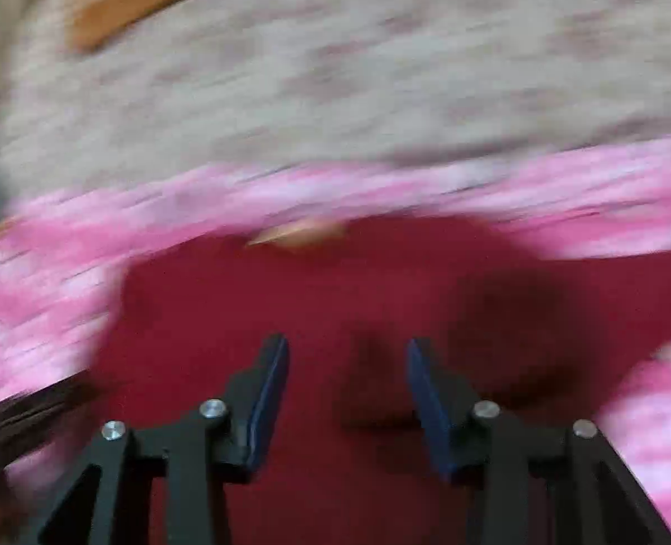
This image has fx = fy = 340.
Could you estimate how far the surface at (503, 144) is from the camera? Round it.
24 cm
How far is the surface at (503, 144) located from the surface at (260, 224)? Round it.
23 cm
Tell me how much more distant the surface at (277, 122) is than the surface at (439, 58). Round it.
5 cm
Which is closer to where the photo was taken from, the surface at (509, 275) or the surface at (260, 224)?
The surface at (509, 275)
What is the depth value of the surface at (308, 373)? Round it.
20 cm
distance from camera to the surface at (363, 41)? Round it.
27 cm
